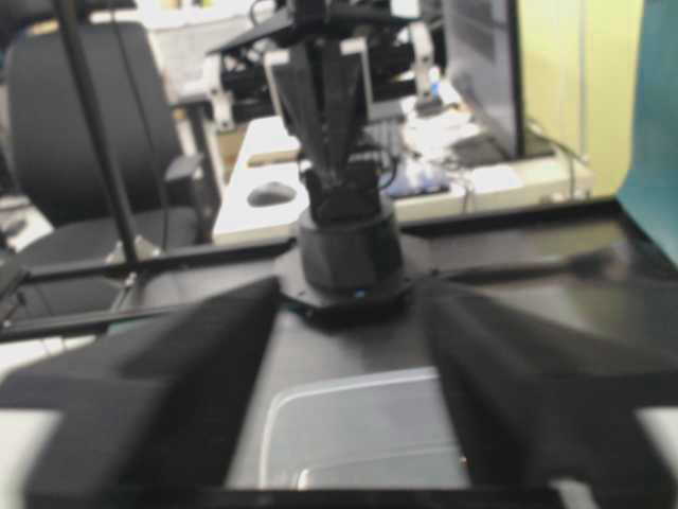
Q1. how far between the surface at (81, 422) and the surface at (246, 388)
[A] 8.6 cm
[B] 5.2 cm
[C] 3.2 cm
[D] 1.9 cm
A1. [B]

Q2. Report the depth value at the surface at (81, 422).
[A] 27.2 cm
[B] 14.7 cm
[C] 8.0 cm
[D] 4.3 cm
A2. [C]

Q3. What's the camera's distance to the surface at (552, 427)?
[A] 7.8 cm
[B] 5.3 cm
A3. [A]

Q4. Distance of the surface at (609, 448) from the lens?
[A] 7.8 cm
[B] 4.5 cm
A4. [A]

